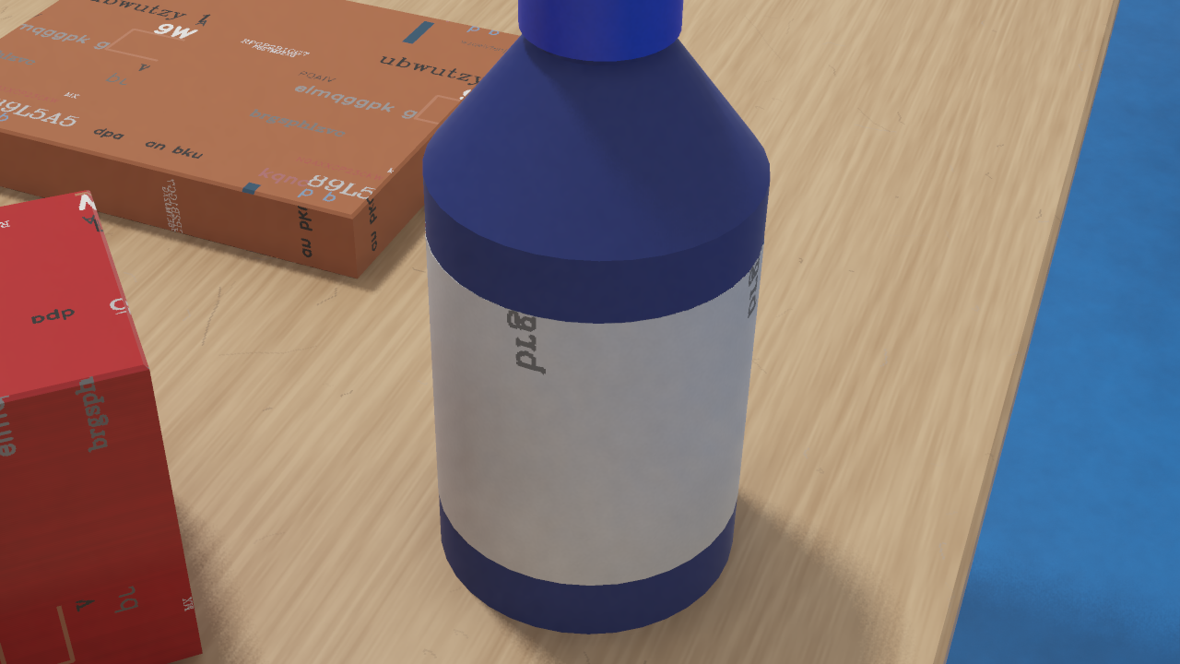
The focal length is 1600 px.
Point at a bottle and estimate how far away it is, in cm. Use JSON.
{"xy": [592, 318], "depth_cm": 29.1}
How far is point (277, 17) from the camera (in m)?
0.53
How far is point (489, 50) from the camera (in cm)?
50.9
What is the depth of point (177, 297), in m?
0.44
